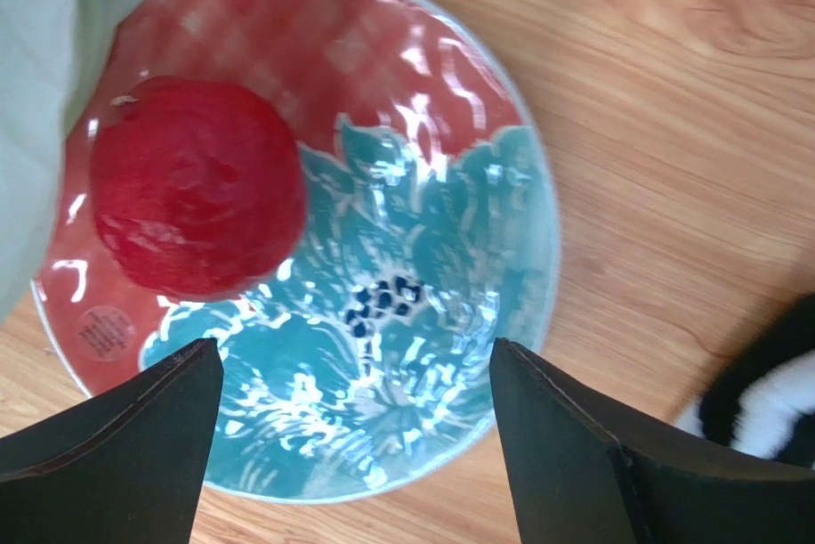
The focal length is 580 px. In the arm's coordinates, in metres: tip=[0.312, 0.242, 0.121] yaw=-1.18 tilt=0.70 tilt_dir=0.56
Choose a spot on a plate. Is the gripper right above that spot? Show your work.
Plate: pixel (416, 277)
Going straight down, the gripper lands at: (388, 287)
Error right in the image ≈ 0.013 m
Error up in the image ≈ 0.005 m
Image right, in the arm's axes = (cos(yaw), sin(yaw)) = (cos(-1.18), sin(-1.18)) = (0.381, -0.925)
Image up, in the arm's axes = (-sin(yaw), cos(yaw)) = (0.925, 0.381)
Move = error right * image right + error up * image up = 0.013 * (0.381, -0.925) + 0.005 * (0.925, 0.381) = (0.010, -0.010) m
Target = tip + move = (0.312, 0.242) + (0.010, -0.010) = (0.322, 0.232) m
Length of the move = sqrt(0.010^2 + (-0.010)^2) = 0.014 m
Lined up (within 0.02 m)? 0.014 < 0.02, so yes
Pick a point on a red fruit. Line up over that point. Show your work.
Red fruit: pixel (198, 194)
Going straight down, the gripper lands at: (388, 287)
Error right in the image ≈ -0.048 m
Error up in the image ≈ 0.040 m
Image right, in the arm's axes = (cos(yaw), sin(yaw)) = (cos(-1.18), sin(-1.18)) = (0.381, -0.925)
Image up, in the arm's axes = (-sin(yaw), cos(yaw)) = (0.925, 0.381)
Move = error right * image right + error up * image up = -0.048 * (0.381, -0.925) + 0.040 * (0.925, 0.381) = (0.019, 0.060) m
Target = tip + move = (0.312, 0.242) + (0.019, 0.060) = (0.331, 0.302) m
Length of the move = sqrt(0.019^2 + 0.060^2) = 0.063 m
Lined up before moving (within 0.02 m)? 0.063 >= 0.02, so no
